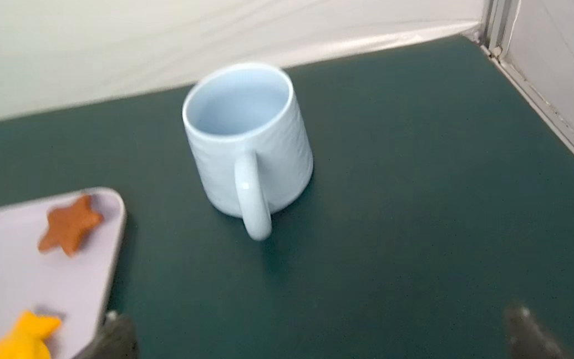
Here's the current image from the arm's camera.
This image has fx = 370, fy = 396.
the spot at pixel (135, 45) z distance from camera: 47.3 cm
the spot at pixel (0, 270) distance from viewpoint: 34.3 cm
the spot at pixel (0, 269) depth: 34.4 cm
